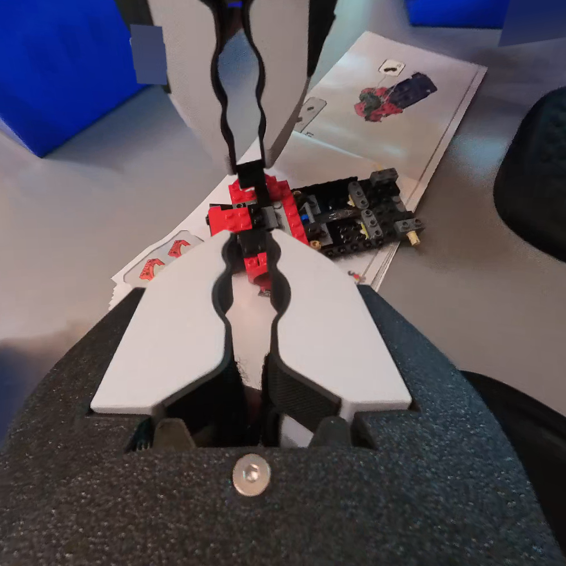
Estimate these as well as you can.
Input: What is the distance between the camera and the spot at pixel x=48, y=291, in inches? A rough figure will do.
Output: Roughly 7 inches from the viewpoint.
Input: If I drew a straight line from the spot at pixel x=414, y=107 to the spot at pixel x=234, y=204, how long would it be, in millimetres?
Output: Best guess: 198 millimetres.
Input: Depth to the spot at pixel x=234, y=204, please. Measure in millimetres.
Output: About 191 millimetres from the camera.
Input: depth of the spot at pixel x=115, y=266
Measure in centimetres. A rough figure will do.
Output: It's about 19 centimetres away.
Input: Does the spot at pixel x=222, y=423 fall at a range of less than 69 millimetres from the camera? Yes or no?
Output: No
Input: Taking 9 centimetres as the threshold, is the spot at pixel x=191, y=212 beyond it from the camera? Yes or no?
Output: Yes
